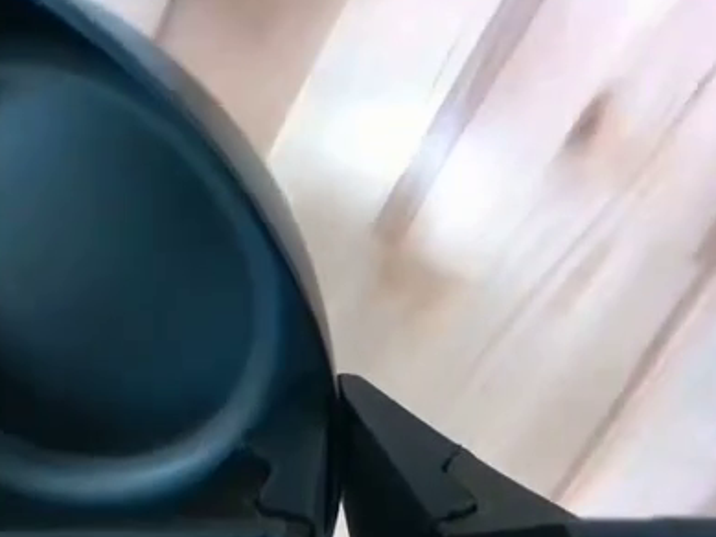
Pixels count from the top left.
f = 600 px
Input: Okay, the point at (505, 245) versus the point at (183, 300): which one's closer to the camera?
A) the point at (183, 300) B) the point at (505, 245)
Output: A) the point at (183, 300)
Input: Taking depth into account, what's the distance between the point at (335, 405) and the point at (85, 118)?
A) 5.9 in B) 3.3 in C) 1.8 in D) 10.7 in
Output: B) 3.3 in
Input: Which is nearer to us in this shot, the point at (37, 457) or the point at (335, 405)?
A) the point at (37, 457) B) the point at (335, 405)
Output: B) the point at (335, 405)
Input: Is the point at (190, 350) less than 8 in out from the lens?
A) No B) Yes
Output: B) Yes
Input: Report the depth value at the point at (85, 118).
A) 7.7 in B) 4.9 in
Output: B) 4.9 in
